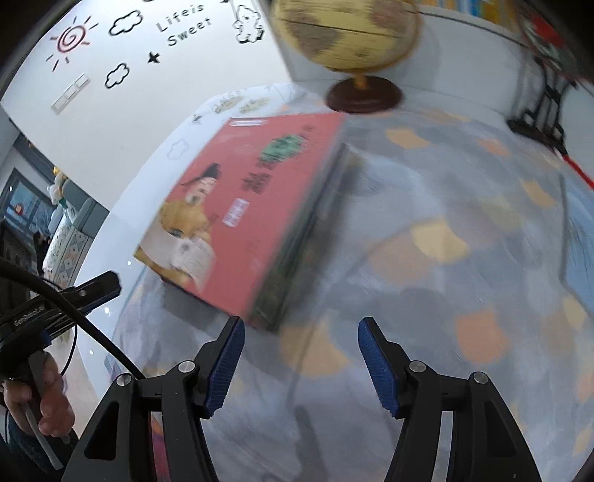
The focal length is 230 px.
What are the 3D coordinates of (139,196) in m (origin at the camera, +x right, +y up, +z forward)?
(-0.350, 0.144, 0.395)

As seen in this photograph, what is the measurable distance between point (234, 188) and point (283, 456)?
0.238m

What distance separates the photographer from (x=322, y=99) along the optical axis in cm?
33.7

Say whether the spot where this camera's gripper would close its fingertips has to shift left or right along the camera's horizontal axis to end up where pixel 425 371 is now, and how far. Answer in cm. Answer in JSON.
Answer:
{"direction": "right", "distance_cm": 4.7}

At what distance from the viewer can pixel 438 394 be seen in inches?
2.29

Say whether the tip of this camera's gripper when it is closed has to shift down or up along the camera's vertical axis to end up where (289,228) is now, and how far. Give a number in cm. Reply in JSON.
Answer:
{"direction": "up", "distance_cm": 6.1}

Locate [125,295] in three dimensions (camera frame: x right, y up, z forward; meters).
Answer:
(-0.264, -0.050, 0.272)

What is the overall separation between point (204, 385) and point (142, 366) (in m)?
0.222

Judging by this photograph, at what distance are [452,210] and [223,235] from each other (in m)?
0.210

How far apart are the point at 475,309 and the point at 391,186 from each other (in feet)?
0.467

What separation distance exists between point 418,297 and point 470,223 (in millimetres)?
95

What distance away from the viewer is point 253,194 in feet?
0.608

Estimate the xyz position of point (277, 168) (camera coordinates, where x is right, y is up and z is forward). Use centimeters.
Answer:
(-2.0, 8.4, 19.1)

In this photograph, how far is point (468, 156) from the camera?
0.201 metres

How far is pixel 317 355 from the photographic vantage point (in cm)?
16.7

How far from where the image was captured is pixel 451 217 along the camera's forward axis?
0.586ft

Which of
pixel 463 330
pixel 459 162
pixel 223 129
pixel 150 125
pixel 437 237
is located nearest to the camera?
pixel 463 330

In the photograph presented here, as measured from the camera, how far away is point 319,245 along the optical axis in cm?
20.5

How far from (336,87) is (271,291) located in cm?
37.8

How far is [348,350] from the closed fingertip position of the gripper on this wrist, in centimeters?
5.7

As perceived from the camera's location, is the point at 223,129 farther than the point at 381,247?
Yes

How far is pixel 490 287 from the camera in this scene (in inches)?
5.63

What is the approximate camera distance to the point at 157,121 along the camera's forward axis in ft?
3.231

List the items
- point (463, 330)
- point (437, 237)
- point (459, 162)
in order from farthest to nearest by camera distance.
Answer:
1. point (459, 162)
2. point (437, 237)
3. point (463, 330)

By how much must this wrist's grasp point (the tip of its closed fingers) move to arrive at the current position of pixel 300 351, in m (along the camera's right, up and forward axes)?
(0.000, -0.034, 0.042)

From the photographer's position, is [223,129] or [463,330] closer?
[463,330]

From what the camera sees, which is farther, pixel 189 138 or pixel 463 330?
pixel 189 138
